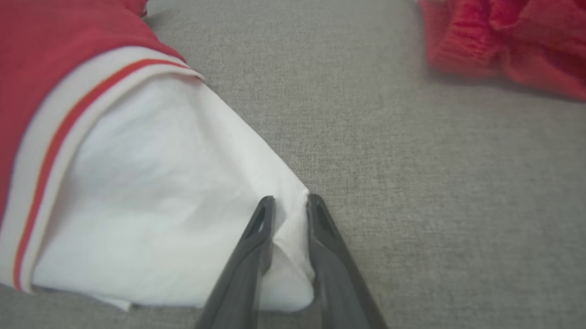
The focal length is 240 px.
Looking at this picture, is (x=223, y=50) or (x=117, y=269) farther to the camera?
(x=223, y=50)

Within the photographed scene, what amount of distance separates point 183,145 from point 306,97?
0.195 feet

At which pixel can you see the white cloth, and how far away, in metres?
(148, 191), 0.078 metres

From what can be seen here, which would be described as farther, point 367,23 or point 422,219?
point 367,23

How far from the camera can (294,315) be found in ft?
0.239

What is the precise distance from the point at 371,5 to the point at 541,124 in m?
0.112

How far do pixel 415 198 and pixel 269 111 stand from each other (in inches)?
2.77

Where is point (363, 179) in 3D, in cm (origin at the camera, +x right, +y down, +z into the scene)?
(2.6, 0.6, 8.9)

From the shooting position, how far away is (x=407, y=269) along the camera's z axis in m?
0.075

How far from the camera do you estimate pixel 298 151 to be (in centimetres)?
9.8

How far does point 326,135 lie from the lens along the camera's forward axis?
10.0cm

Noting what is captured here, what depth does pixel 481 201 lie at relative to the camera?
3.16 inches

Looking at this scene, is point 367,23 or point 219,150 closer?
point 219,150

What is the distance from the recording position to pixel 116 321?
8.0cm

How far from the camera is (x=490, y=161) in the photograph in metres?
0.086

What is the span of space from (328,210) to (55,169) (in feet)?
0.287

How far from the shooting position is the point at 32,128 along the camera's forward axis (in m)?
0.066

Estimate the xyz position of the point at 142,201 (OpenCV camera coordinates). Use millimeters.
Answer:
(-51, 13, 79)
